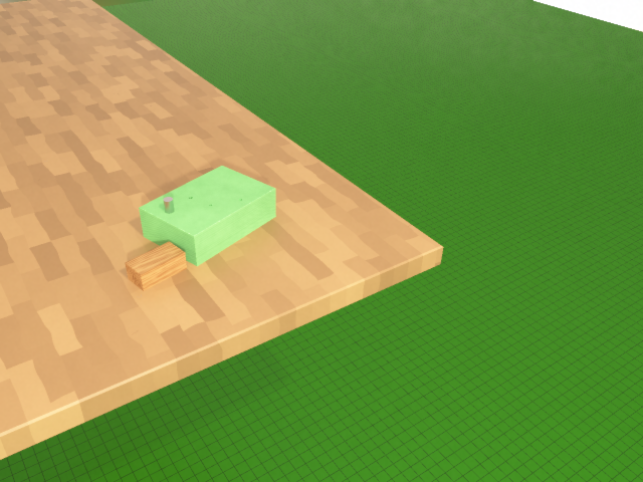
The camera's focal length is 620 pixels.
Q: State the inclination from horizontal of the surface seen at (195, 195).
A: 1°
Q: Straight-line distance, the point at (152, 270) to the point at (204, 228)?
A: 3 inches
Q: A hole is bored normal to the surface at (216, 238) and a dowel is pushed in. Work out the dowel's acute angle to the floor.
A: 0°
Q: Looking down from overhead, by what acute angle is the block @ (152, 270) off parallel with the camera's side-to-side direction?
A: 47°
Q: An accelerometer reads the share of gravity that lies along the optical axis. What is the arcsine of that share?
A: 35°
